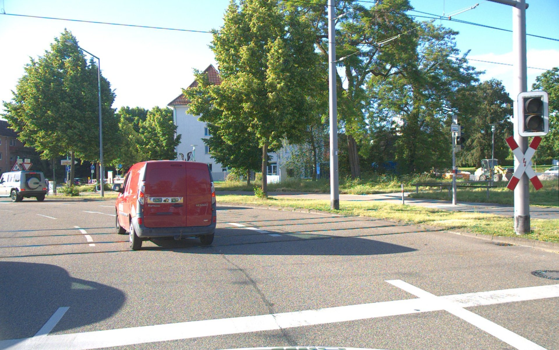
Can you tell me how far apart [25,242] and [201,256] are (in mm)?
4825

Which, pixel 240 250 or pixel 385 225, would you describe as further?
pixel 385 225

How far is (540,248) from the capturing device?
9.33 m

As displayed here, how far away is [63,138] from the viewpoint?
36314 millimetres

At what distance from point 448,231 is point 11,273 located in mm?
9724

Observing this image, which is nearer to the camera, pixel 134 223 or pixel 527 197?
pixel 134 223

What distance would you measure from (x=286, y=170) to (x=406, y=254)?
39.7 metres

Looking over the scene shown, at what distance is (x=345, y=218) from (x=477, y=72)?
2593 centimetres

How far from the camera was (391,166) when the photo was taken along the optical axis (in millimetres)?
44166

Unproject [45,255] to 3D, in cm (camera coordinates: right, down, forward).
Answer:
(-450, 150, 885)

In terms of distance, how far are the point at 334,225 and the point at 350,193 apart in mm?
15249

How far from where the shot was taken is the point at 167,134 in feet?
104

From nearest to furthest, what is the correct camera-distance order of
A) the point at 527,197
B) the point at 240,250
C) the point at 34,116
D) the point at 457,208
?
the point at 240,250 → the point at 457,208 → the point at 527,197 → the point at 34,116

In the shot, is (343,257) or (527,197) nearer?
(343,257)

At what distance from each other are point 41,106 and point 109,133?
17.1 ft

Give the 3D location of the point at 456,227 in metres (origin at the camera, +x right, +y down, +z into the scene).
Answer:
(4.63, 1.42, 12.62)

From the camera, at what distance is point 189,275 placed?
712 cm

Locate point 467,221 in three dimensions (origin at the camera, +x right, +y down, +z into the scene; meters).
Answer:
(5.38, 1.39, 13.83)

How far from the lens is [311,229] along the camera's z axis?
506 inches

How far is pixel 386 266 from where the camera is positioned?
761 cm

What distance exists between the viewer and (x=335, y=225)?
13.6 meters

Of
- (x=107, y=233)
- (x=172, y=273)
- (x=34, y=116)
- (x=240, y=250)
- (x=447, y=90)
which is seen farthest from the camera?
(x=447, y=90)

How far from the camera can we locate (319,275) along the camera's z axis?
7.02 meters
